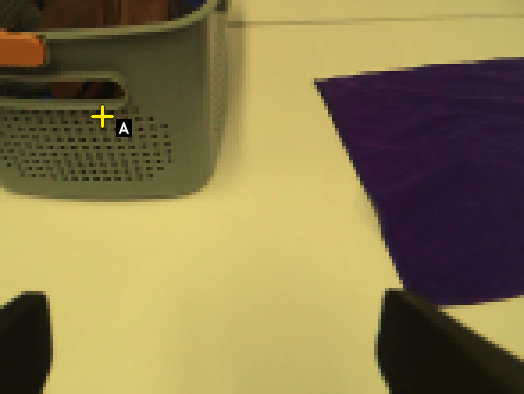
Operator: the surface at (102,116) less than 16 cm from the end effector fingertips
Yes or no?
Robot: no
